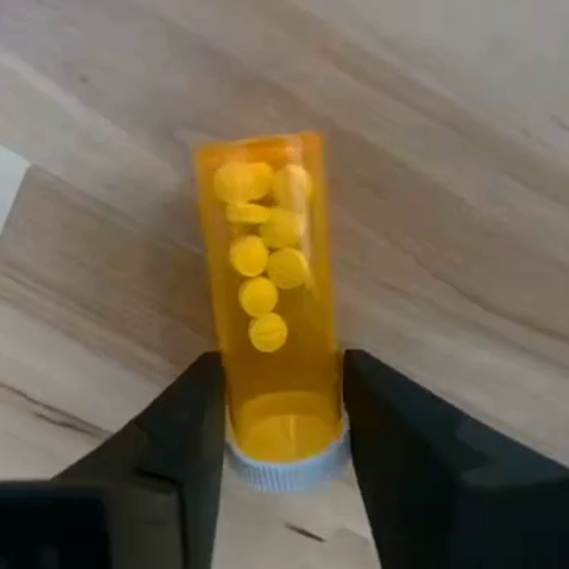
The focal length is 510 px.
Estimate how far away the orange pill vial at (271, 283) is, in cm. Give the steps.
True size ≈ 6.7 cm
Endpoints: (257, 137), (291, 491)
Size in the image = √((291 - 257)² + (491 - 137)²) = 356 px
Depth = focal length · true size / size in the image = 510 · 6.7 / 356 = 9.6 cm
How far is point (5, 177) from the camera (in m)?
0.11
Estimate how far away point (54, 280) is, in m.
0.11
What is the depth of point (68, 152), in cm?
10.4
